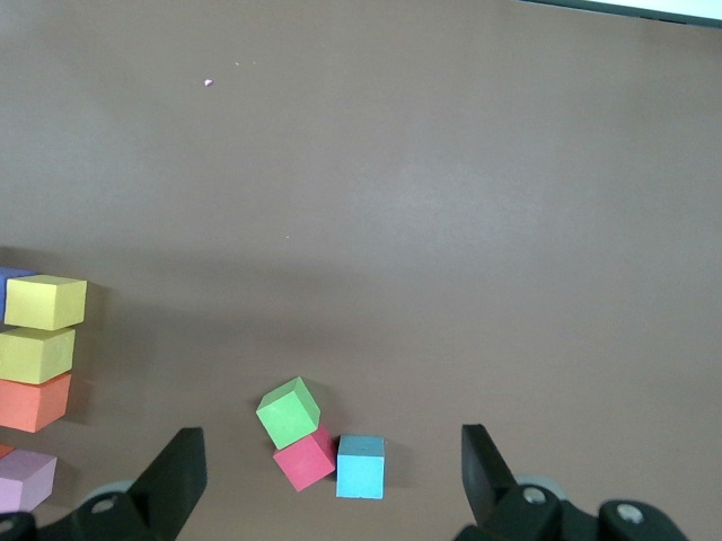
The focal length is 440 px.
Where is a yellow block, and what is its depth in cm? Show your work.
Location: (49, 303)
Opposite edges: (43, 329), (47, 275)
Span in pixels = sqrt((47 - 43)**2 + (329 - 275)**2) = 54 px
Actual span ~ 7.3 cm
Depth = focal length * actual span / span in pixels = 440 * 7.3 / 54 = 59.5 cm
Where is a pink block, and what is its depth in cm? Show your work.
Location: (307, 461)
Opposite edges: (298, 441), (320, 478)
Span in pixels = sqrt((320 - 298)**2 + (478 - 441)**2) = 43 px
Actual span ~ 5.8 cm
Depth = focal length * actual span / span in pixels = 440 * 5.8 / 43 = 59.3 cm
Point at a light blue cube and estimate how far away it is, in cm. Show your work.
Location: (359, 464)
Opposite edges: (336, 467), (384, 467)
Span in pixels = 384 - 336 = 48 px
Actual span ~ 6.2 cm
Depth = focal length * actual span / span in pixels = 440 * 6.2 / 48 = 56.8 cm
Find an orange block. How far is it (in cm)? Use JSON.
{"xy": [28, 406], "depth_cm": 56.7}
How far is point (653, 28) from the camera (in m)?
0.571
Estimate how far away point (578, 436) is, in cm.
62.0
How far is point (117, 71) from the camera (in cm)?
58.3
